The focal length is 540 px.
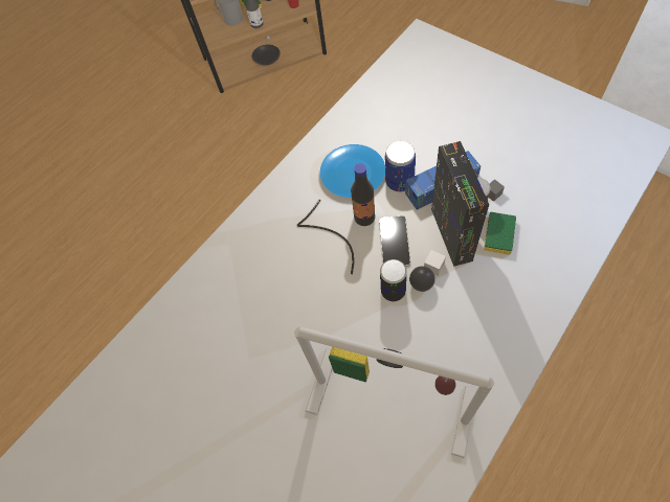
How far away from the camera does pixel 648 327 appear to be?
194.0cm

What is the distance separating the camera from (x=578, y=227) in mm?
1460

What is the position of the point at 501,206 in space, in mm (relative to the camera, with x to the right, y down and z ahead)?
(475, -127, 1514)

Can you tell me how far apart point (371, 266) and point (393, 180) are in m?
0.256

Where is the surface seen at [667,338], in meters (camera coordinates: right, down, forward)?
(1.218, 0.320, 1.915)

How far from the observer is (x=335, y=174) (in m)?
1.615

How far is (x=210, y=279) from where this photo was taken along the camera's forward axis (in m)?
1.494

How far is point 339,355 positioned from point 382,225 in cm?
56.9

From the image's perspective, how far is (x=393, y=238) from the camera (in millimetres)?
1490

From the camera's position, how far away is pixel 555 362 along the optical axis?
191.7 centimetres

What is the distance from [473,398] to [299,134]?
1.747 meters

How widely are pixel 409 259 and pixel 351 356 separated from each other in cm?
49.5

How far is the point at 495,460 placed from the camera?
1.786 m

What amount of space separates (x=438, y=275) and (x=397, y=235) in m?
0.161

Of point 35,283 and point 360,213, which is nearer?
point 360,213

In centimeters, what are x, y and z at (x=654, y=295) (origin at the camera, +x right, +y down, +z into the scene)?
(121.9, 16.9, 199.5)

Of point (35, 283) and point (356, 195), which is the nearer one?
point (356, 195)

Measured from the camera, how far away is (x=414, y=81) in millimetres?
1766

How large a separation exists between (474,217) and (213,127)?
5.581 ft

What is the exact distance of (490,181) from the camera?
5.109 feet
